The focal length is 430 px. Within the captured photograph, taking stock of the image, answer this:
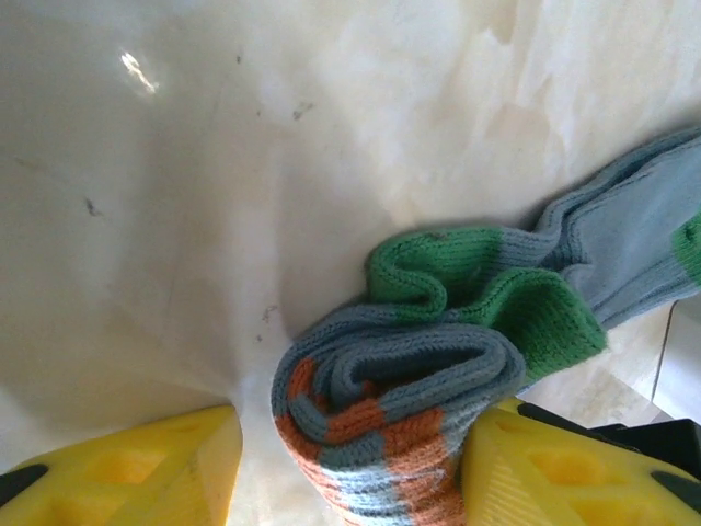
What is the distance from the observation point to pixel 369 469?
7.5 centimetres

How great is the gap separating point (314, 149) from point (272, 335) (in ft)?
0.122

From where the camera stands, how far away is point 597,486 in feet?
0.200

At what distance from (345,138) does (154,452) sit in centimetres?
6.0

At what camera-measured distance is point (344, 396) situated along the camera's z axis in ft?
0.263

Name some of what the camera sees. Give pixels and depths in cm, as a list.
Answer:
- blue-grey sock (438, 363): 8.4 cm

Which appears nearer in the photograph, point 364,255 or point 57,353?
point 57,353

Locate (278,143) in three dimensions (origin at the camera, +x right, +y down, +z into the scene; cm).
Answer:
(-0.9, -1.8, 6.3)

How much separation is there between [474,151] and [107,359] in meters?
0.077

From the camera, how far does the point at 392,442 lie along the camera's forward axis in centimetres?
7.5

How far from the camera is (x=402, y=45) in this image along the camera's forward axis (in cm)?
6.6

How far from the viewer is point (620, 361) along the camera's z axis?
0.278m

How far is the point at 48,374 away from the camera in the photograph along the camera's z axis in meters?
0.063

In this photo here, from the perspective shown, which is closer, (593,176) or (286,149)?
(286,149)

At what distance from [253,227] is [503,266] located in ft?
0.212

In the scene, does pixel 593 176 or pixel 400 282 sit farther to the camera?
pixel 593 176

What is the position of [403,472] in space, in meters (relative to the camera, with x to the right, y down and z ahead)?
(0.011, 0.037, 0.077)

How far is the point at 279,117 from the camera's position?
2.41 inches
